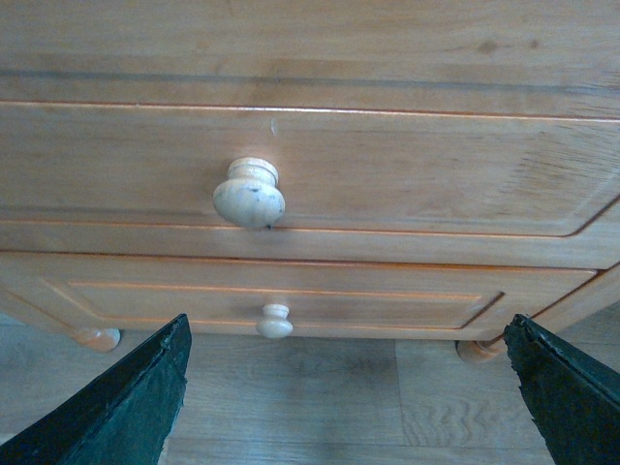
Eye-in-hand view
object width the round wooden knob at (248, 201): 2.2 cm.
farther from viewpoint the drawer at (334, 299) vs the round wooden knob at (248, 201): The drawer.
